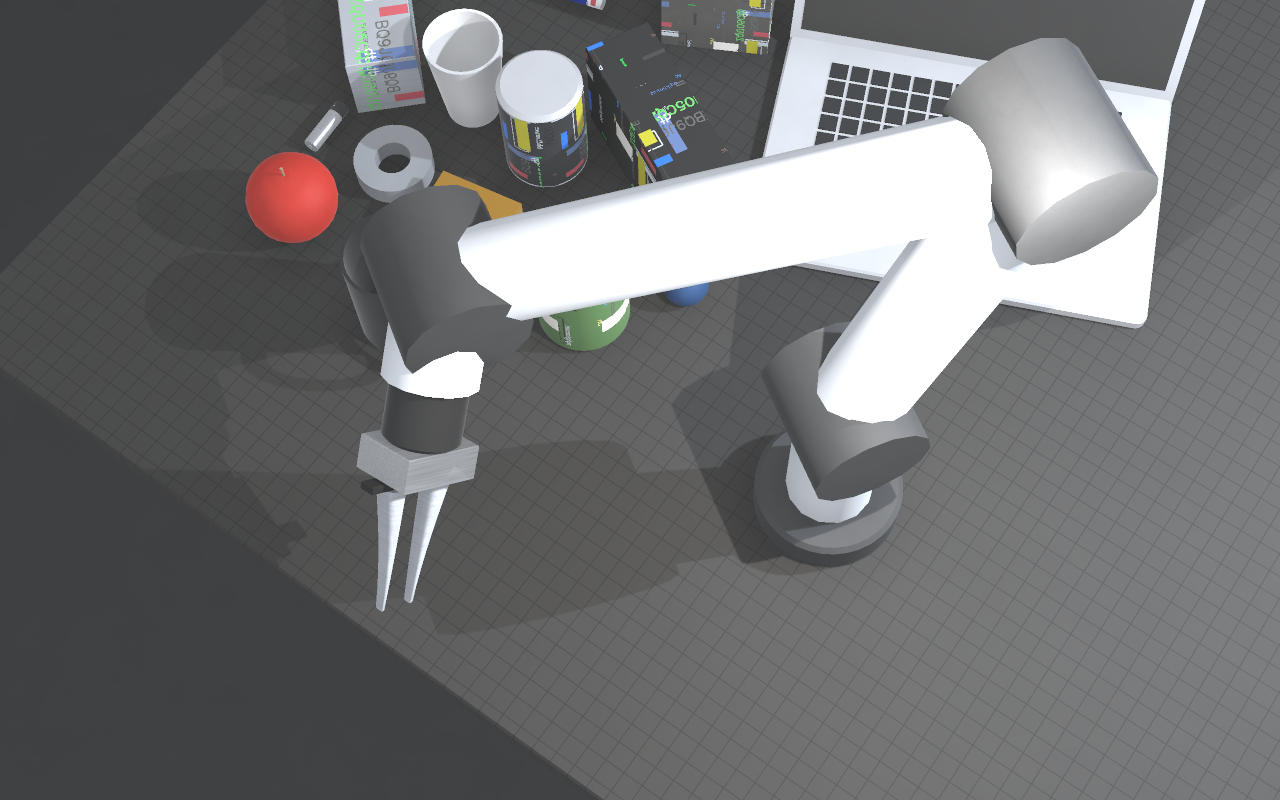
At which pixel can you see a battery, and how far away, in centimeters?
(326, 126), 157.0 centimeters

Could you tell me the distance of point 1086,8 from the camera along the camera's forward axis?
1.52 meters

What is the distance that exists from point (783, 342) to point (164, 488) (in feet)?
1.75

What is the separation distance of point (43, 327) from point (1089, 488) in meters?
0.90

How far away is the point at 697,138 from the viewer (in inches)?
57.09

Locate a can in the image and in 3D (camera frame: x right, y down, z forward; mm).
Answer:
[543,117], at (-81, -236, 1457)

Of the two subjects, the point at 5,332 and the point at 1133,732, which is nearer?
the point at 1133,732

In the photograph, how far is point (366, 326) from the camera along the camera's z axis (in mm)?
1462

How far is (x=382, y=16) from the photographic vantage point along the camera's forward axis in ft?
5.08

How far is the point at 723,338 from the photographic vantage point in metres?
1.49

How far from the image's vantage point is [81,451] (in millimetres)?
2421

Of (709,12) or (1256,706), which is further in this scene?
(709,12)

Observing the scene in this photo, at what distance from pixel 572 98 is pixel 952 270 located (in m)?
0.49

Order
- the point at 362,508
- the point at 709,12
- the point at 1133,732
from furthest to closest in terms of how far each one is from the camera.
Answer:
the point at 709,12, the point at 362,508, the point at 1133,732

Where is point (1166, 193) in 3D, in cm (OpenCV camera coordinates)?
(46.5, -18.2, 154.2)

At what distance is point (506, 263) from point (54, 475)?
148.2cm

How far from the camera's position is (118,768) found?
2234 mm

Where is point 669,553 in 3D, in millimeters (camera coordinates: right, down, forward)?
(24, 124, 1408)

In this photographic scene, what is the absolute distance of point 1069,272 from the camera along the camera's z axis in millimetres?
1496
